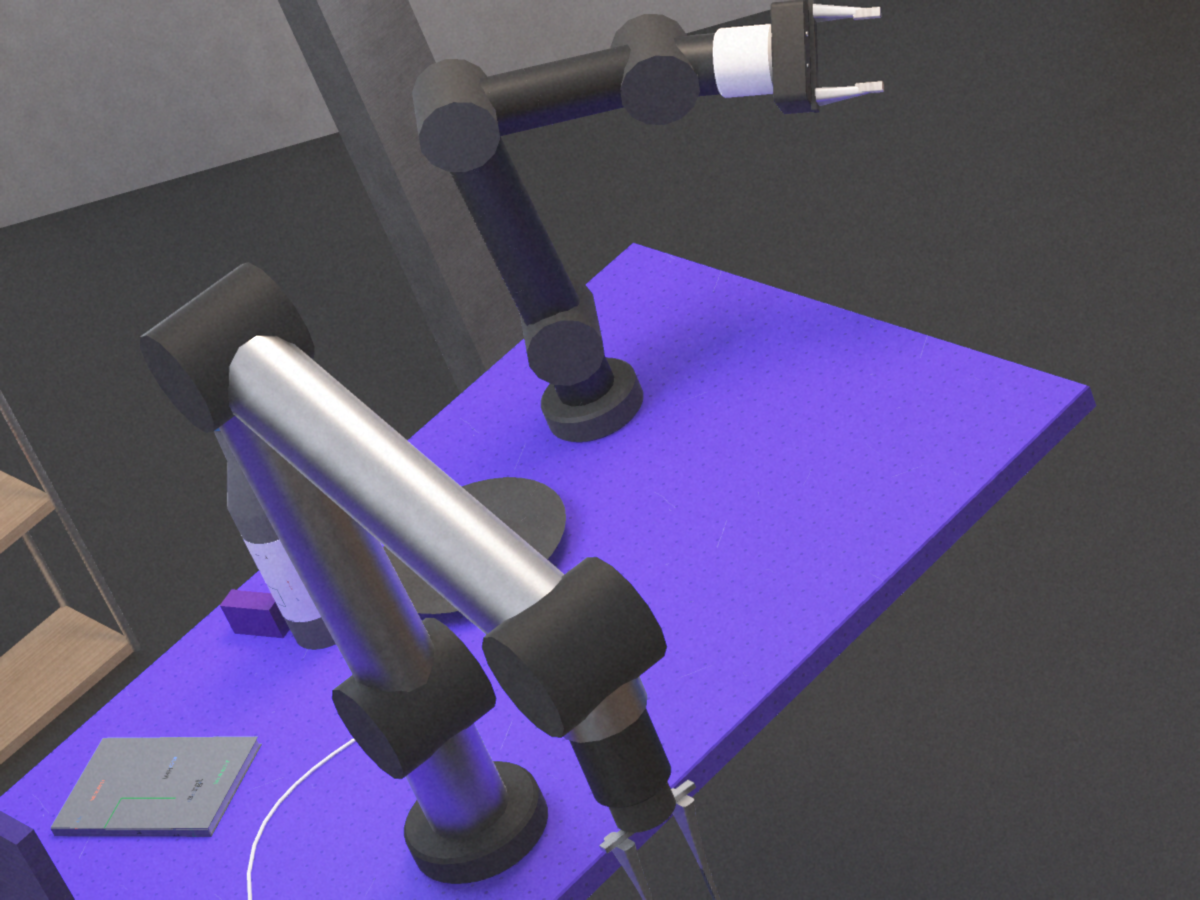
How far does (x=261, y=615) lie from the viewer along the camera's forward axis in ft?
14.13

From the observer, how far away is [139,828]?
13.549 ft

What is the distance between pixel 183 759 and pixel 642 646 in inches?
36.63

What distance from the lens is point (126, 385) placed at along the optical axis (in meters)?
6.46

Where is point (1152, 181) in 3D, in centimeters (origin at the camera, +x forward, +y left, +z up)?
(592.9, -80.4, 39.1)

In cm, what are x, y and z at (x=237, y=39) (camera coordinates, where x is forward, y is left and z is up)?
(675.0, 60.1, 68.0)

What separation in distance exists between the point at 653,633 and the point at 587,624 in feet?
0.20

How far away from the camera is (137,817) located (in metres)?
4.14

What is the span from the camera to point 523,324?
4369 millimetres

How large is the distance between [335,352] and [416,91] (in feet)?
6.98

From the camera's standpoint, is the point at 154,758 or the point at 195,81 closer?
the point at 154,758

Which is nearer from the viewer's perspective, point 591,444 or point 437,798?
point 437,798

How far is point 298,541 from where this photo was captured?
12.156 feet

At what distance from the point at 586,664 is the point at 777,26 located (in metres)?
1.07

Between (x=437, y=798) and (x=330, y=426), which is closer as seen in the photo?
(x=330, y=426)

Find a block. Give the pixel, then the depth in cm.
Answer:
(254, 614), 431.1 cm

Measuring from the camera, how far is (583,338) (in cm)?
433.1

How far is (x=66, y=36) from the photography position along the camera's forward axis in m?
6.76
